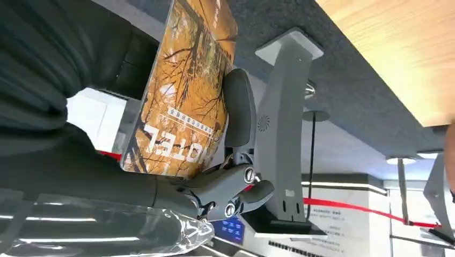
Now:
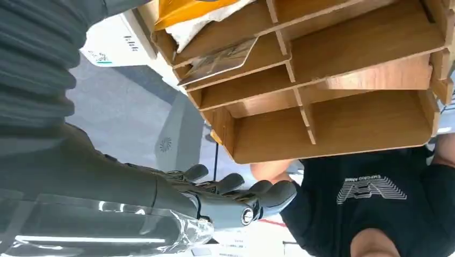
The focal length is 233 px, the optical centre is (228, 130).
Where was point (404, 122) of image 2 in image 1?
out of view
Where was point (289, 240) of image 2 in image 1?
[399, 235]
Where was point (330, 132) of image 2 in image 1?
out of view
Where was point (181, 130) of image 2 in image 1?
[280, 107]
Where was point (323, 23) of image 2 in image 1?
out of view
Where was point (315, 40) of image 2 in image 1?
out of view
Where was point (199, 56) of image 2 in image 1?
out of view
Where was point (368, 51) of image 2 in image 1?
out of view
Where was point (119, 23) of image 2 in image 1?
out of view
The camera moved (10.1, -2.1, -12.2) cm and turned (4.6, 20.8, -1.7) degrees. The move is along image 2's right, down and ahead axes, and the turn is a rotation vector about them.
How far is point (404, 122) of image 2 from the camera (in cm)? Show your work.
Match in image 1: out of view, so can't triangulate
Estimated depth ≈ 21.4 cm
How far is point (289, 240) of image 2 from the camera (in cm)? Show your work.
Match in image 1: (399, 235)
Lens distortion: small
Corrected for the turn = (399, 235) rotated by (-4.6, -20.8, 1.7) degrees = (293, 242)
Parallax in x = 293 - 289 = 4 px, too small to triangulate
Estimated depth ≈ 547.0 cm
